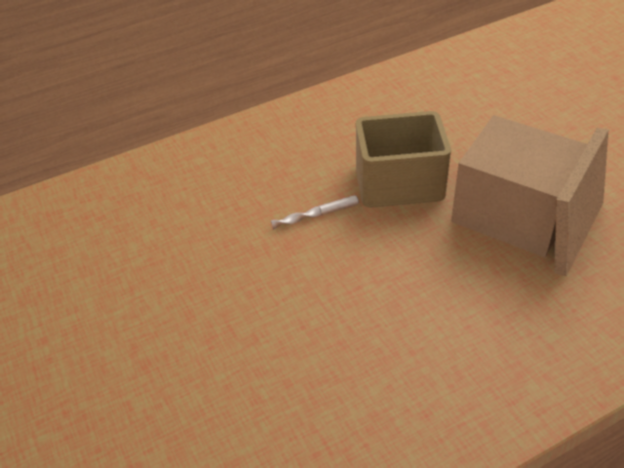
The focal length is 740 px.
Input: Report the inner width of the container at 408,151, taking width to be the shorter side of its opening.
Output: Around 66 mm
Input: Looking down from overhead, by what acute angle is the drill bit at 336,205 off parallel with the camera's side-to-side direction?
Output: Around 21°
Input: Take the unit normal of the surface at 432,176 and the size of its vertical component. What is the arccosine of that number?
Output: Around 90°
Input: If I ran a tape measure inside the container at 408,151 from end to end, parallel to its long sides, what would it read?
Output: Around 85 mm
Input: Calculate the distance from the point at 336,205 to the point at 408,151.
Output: Around 120 mm
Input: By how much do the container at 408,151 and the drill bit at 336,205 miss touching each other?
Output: Around 6 mm
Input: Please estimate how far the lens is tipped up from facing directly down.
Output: Around 44°
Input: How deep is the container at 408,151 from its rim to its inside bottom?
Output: Around 64 mm
